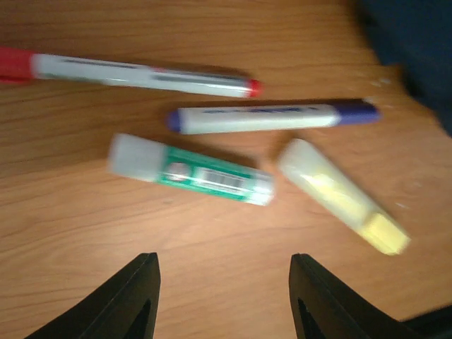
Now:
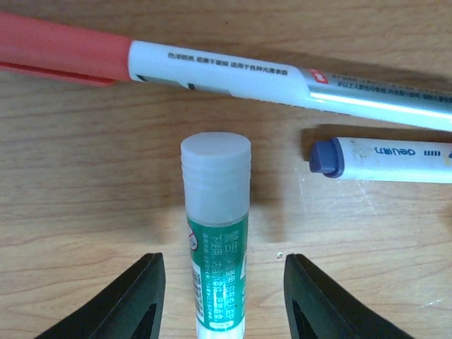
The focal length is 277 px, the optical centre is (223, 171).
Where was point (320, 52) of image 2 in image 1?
[160, 58]
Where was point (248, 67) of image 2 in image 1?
[115, 66]
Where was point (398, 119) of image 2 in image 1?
[209, 90]
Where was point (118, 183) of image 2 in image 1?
[37, 155]
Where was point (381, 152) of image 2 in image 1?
[206, 111]
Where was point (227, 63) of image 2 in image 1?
[102, 64]
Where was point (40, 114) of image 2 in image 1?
out of view
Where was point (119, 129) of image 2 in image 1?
[35, 114]
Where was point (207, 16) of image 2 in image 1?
[87, 40]
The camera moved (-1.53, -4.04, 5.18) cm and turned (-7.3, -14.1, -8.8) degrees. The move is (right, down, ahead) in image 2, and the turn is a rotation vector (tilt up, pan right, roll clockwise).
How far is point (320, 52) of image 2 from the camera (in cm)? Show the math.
Match in image 1: (160, 58)
Lens distortion: small
Without the rotation = (160, 58) rotated by (7.3, 14.1, 8.8) degrees = (249, 13)
Shift in x = 249 - 320 = -71 px
Pixels from centre = 249 - 223 = 26 px
Depth = (focal length * move right - pixels from centre * move ahead) / shift = (277 * (-1.53) - 26 * 5.18) / (-71) = (-423.81 - 134.68) / (-71) = -558.49 / (-71) = 7.9 cm
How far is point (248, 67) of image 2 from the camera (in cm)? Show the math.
Match in image 1: (115, 66)
Lens distortion: small
Without the rotation = (115, 66) rotated by (7.3, 14.1, 8.8) degrees = (203, 20)
Shift in y = 20 - 67 = -47 px
Pixels from centre = 20 - 171 = -151 px
Depth = (focal length * move down - pixels from centre * move ahead) / shift = (277 * (-4.04) - (-151) * 5.18) / (-47) = (-1119.08 - (-782.18)) / (-47) = -336.9 / (-47) = 7.2 cm
